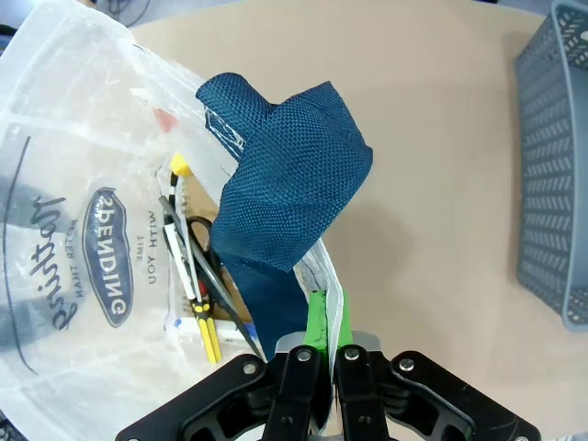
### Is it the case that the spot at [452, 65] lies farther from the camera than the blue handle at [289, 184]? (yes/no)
Yes

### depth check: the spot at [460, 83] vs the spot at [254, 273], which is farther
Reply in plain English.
Looks like the spot at [460, 83].

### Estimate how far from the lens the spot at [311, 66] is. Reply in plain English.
13.9 inches.

